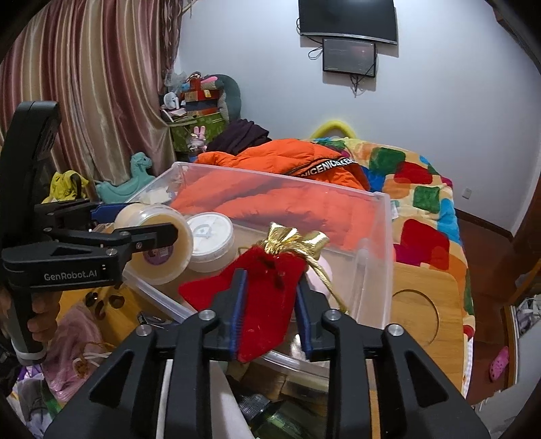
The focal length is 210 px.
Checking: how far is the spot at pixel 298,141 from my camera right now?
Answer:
About 39 cm from the camera.
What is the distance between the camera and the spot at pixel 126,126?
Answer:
About 141 cm.
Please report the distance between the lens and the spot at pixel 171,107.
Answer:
The depth is 157 cm.
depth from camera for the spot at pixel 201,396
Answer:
Close to 4 cm.
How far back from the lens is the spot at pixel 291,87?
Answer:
Estimated at 144 cm.
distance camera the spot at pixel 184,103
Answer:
Approximately 155 cm.
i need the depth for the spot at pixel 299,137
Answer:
Roughly 169 cm.
